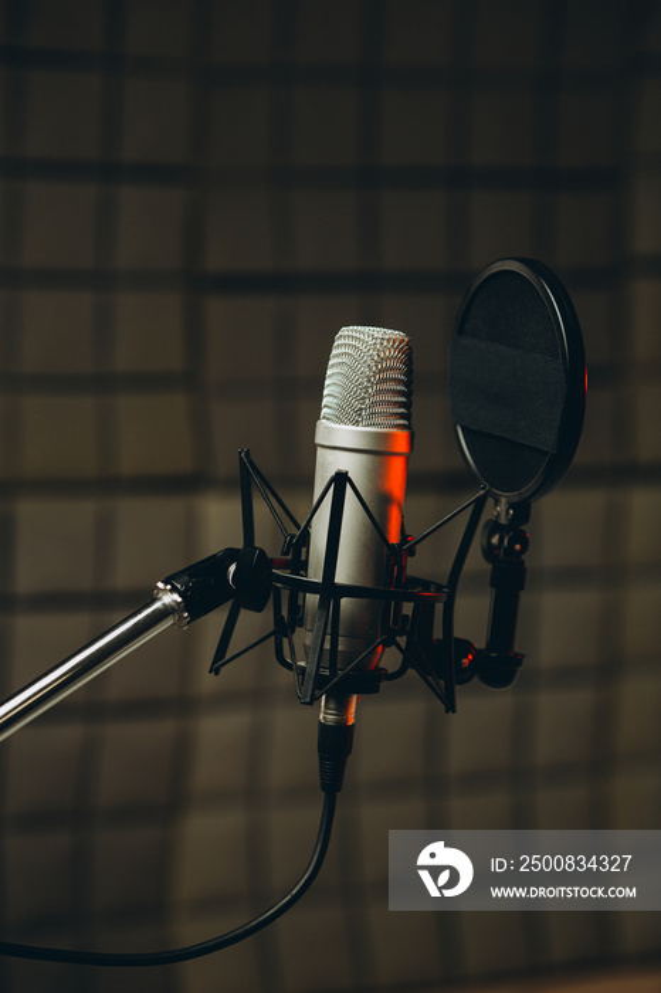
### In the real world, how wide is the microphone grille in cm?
4.6

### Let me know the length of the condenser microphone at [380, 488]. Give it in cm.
21.7

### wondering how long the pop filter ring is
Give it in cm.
12.4

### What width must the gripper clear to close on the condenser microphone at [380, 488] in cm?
4.4

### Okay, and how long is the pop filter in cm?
13.1

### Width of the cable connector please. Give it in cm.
1.8

